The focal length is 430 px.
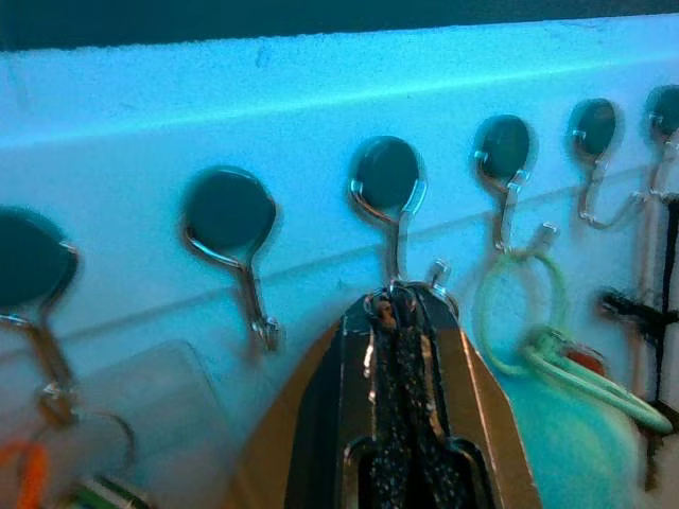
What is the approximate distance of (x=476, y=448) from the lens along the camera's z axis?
6.3 centimetres

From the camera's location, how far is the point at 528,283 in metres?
0.149

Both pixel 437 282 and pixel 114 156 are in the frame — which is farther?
pixel 437 282

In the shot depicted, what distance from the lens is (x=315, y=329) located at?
0.116m

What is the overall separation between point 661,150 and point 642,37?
0.043 m

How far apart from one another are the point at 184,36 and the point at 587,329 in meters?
0.175

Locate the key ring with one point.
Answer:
(481, 308)

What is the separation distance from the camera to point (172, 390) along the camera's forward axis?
102mm

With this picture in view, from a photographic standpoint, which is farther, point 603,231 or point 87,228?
point 603,231

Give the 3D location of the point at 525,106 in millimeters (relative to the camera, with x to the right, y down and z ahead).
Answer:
(55, -44, 129)

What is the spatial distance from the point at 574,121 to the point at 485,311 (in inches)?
2.69

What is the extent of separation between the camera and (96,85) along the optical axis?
0.082 metres

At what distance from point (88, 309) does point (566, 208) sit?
147mm

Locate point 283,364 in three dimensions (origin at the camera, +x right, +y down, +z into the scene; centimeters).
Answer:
(-1.5, 2.9, 11.3)

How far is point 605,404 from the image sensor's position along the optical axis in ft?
0.374

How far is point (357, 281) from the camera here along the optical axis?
117 millimetres

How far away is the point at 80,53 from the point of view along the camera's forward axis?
0.263 ft

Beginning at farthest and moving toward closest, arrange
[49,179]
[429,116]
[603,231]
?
[603,231] > [429,116] > [49,179]
